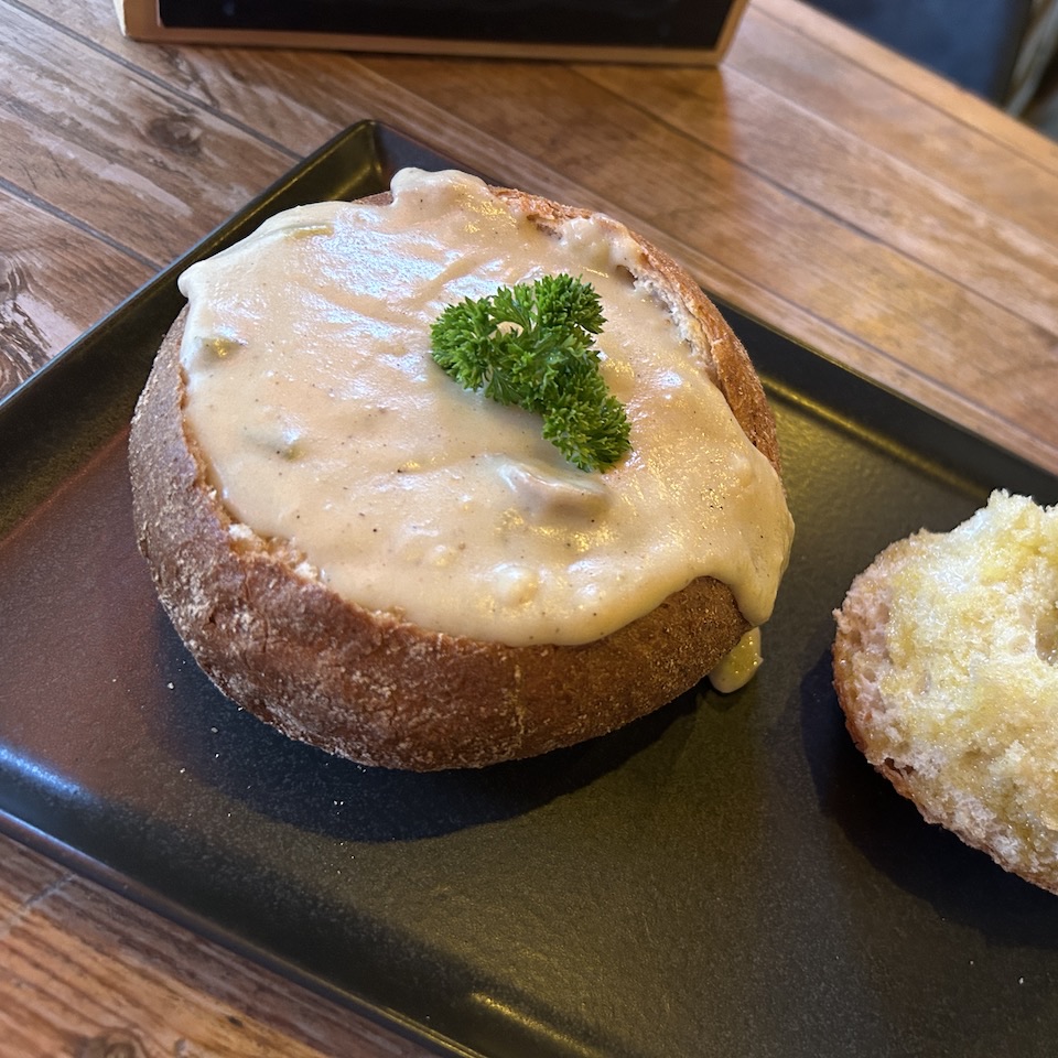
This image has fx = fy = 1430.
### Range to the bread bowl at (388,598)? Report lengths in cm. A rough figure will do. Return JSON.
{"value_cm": 30}

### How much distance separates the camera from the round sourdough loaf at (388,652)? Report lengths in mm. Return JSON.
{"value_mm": 307}

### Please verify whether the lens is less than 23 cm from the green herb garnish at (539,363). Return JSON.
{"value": false}

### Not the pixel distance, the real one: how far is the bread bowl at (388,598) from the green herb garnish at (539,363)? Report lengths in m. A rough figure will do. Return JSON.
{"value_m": 0.06}

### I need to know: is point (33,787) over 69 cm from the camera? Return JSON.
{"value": false}

